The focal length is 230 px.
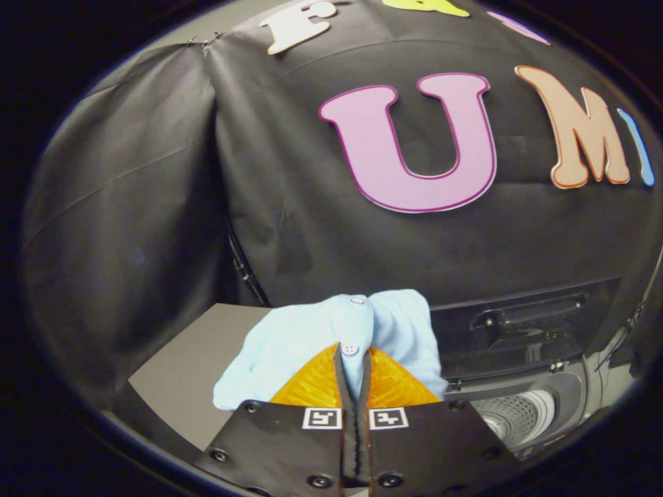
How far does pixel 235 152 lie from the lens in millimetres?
438

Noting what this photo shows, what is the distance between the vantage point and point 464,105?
252 millimetres

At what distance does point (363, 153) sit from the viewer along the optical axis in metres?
0.366

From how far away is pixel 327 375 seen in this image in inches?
3.70

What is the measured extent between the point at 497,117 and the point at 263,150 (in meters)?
0.455

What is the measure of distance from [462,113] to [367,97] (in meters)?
0.166

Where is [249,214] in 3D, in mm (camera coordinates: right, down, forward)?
(-184, -88, 479)

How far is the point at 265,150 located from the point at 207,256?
0.291m

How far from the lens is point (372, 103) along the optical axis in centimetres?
31.3

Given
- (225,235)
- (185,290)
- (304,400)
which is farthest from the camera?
(225,235)

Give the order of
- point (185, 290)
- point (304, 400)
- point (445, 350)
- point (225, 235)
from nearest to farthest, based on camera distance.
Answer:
point (304, 400)
point (445, 350)
point (185, 290)
point (225, 235)

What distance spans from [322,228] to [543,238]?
17.95 inches

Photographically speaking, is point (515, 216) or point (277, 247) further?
point (277, 247)

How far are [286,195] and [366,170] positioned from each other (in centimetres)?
17.1

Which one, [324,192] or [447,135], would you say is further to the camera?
[324,192]

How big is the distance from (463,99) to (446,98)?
2.9cm

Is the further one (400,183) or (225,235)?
(225,235)

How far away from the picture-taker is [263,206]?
465mm

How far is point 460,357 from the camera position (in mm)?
267

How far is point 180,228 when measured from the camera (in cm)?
40.8

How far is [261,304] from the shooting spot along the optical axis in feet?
1.816

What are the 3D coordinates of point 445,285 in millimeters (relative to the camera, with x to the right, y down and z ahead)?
(232, 86, 417)

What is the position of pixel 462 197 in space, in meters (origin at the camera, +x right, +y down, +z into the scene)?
(0.222, -0.105, 0.335)
